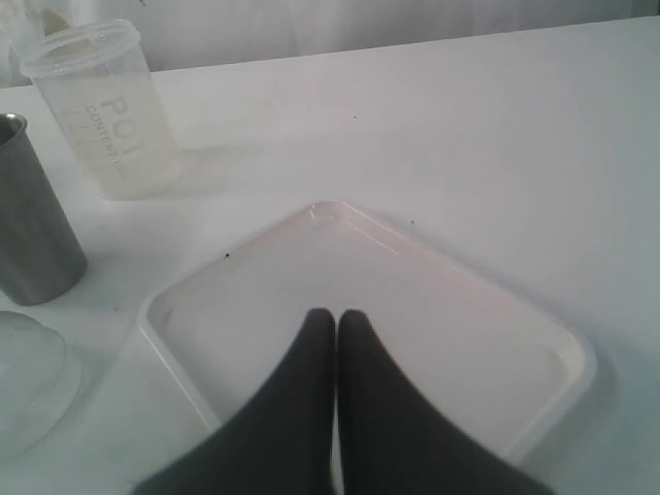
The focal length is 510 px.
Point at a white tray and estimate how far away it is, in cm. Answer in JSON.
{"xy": [572, 356], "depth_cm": 27.9}
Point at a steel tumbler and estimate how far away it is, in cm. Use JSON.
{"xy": [31, 228], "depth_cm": 35.5}
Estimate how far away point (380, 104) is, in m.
0.579
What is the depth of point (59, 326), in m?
0.367
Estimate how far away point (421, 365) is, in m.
0.292
